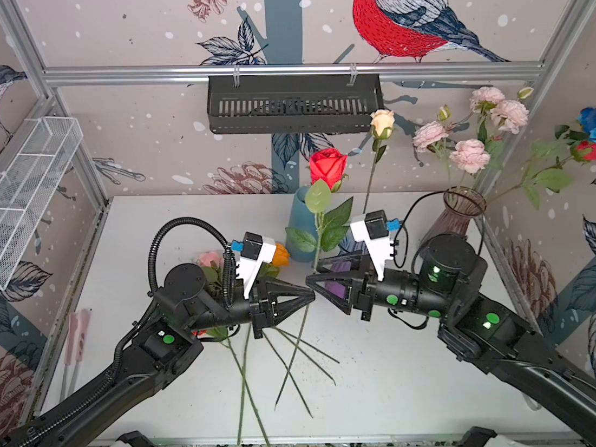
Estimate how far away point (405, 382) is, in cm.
87.2
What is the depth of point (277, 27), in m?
0.92
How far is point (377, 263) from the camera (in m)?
0.55
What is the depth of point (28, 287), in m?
0.93
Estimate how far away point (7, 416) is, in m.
0.84
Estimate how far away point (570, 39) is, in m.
0.89
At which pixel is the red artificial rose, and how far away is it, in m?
(544, 170), 0.814 m
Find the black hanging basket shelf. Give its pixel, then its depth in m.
(277, 102), 1.103 m
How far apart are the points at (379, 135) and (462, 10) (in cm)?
37.9
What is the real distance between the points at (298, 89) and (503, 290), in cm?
74.7
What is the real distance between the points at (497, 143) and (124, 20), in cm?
89.0
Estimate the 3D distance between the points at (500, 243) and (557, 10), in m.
0.61
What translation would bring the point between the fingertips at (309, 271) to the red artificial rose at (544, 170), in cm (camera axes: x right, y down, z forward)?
50.7, -18.9, 20.2
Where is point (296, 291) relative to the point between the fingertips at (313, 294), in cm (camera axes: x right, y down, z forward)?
-2.7, -0.7, -1.4
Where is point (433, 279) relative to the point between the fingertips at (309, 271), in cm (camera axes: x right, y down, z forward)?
14.7, -0.1, -10.7
